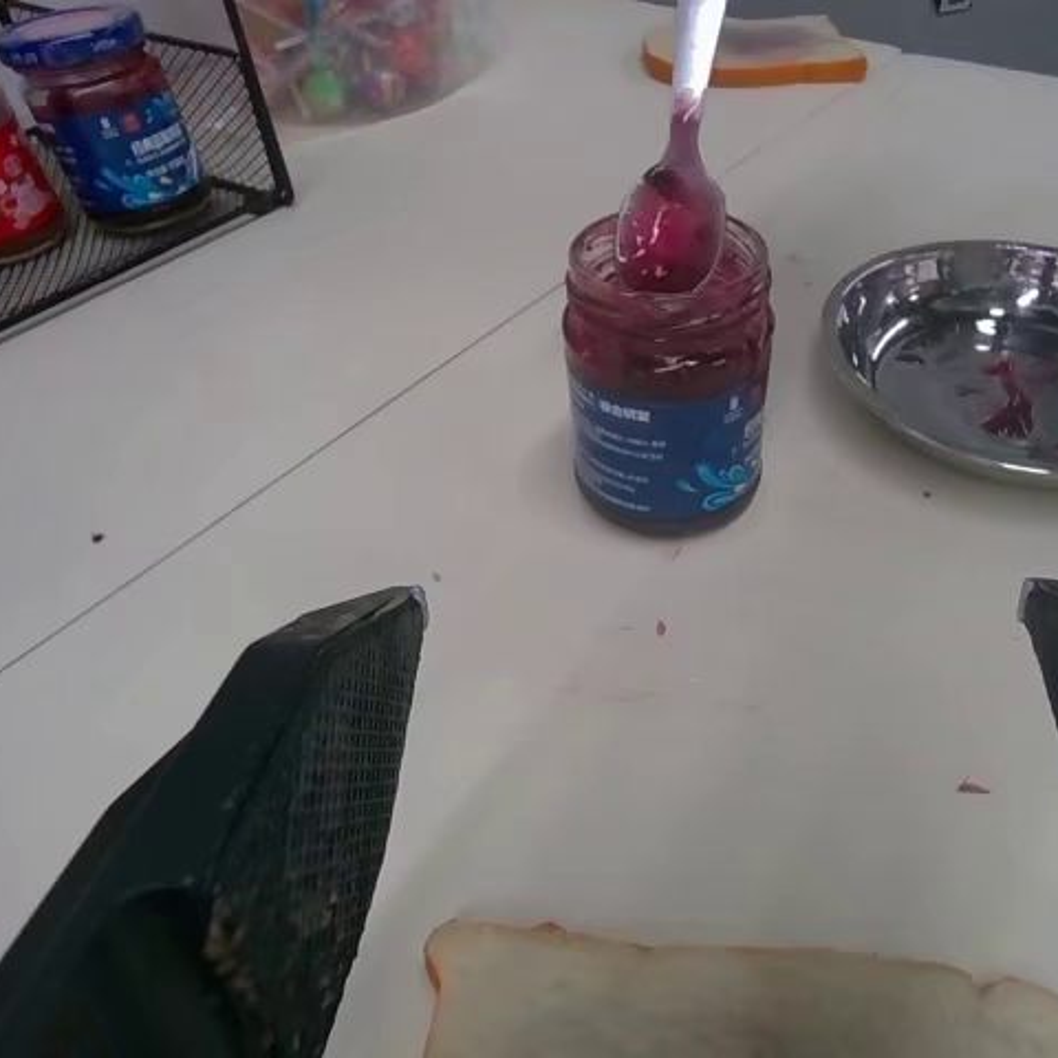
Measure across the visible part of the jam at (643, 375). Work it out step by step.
Real size ≈ 5.1 cm
Opposite edges: (568, 374), (764, 378)
Size in pixels = √((764 − 568)² + (378 − 374)²) = 196 px
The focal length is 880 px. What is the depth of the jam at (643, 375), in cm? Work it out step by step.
Depth = focal length × real size / size in pixels = 880 × 5.1 / 196 = 22.9 cm
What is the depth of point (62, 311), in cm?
35.6
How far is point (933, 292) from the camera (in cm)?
33.3
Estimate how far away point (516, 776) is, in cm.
20.5
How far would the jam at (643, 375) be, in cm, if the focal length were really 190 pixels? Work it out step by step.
Depth = focal length × real size / size in pixels = 190 × 5.1 / 196 = 4.9 cm
